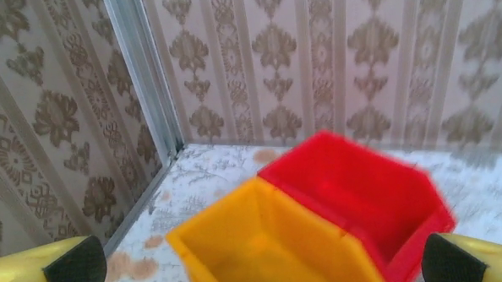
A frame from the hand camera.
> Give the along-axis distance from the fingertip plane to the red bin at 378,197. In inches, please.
about 10.0 inches
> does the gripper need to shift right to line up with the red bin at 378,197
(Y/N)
Y
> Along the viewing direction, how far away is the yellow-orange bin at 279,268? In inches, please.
about 14.1 inches
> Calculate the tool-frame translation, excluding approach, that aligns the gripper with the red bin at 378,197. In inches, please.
right: 5.7 inches, then down: 6.9 inches
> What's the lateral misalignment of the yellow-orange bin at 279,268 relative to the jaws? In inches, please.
right: 0.9 inches
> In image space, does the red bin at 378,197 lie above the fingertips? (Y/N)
Y
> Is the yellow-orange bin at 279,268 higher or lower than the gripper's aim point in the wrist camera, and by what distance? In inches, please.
down: 8.7 inches
